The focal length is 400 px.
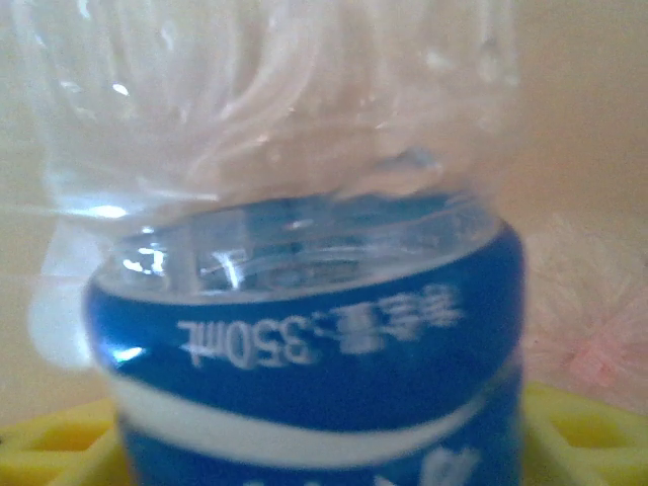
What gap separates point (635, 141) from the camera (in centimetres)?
26.3

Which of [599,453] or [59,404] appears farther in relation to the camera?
[59,404]

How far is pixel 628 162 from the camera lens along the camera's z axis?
0.860 ft

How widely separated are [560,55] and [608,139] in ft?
0.229

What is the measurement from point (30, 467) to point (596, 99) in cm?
34.5

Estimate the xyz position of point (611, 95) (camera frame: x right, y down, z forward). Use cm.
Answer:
(20.1, -10.2, 27.2)

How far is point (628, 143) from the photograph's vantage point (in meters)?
0.264

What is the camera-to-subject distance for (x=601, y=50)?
0.277 meters

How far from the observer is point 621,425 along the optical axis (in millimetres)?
67

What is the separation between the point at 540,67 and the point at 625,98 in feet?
0.194

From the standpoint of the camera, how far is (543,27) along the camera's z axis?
0.288m

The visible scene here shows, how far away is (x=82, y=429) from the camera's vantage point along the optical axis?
0.237 ft

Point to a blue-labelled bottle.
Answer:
[305,349]

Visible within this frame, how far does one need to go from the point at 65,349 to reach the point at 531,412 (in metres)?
0.288

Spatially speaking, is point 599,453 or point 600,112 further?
point 600,112

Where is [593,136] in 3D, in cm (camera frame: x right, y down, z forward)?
(18.9, -7.4, 27.1)

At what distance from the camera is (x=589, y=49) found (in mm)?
278
